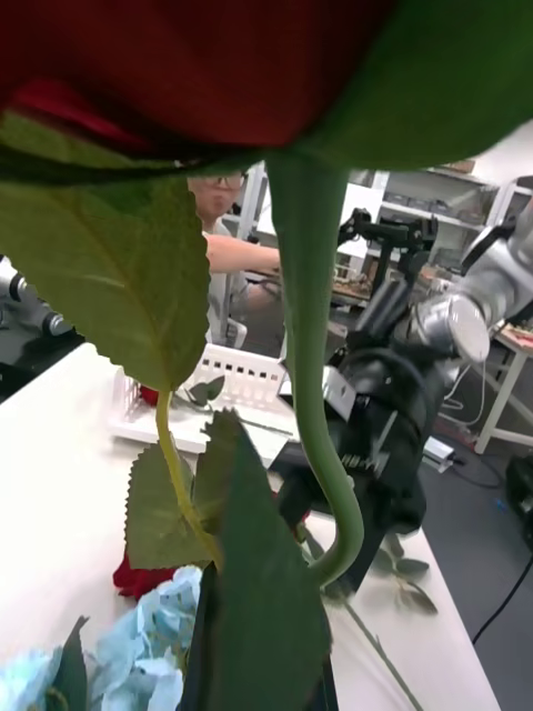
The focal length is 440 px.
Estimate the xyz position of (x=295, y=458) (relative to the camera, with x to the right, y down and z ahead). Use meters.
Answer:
(0.024, 0.077, 0.327)

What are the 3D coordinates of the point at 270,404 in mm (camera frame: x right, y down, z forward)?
(14, 106, 949)

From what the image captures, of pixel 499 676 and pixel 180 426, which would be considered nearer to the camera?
pixel 180 426

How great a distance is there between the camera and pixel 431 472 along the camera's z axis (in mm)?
2394

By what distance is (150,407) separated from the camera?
2.766ft

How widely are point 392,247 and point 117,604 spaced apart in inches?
39.84

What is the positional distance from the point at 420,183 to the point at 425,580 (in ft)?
13.51

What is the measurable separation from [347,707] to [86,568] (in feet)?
1.00

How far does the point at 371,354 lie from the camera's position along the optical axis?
411 mm

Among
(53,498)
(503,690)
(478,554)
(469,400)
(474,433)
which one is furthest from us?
(469,400)

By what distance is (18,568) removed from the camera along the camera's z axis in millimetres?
468

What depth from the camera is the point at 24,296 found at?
84.21 inches

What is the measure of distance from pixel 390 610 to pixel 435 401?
0.31 meters

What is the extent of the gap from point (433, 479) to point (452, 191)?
2.91 m

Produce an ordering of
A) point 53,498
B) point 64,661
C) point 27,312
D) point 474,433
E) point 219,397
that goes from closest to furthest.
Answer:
1. point 64,661
2. point 53,498
3. point 219,397
4. point 27,312
5. point 474,433

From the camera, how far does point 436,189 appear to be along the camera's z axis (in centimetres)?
403.4

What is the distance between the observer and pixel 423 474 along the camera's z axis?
7.710ft

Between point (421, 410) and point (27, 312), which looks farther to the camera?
point (27, 312)

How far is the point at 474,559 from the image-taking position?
5.938ft

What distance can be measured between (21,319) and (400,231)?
2078mm

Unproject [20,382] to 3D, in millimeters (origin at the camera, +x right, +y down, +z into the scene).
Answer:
(-1244, 137, 2212)

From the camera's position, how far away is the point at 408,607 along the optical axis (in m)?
0.54

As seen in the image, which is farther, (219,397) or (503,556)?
(503,556)
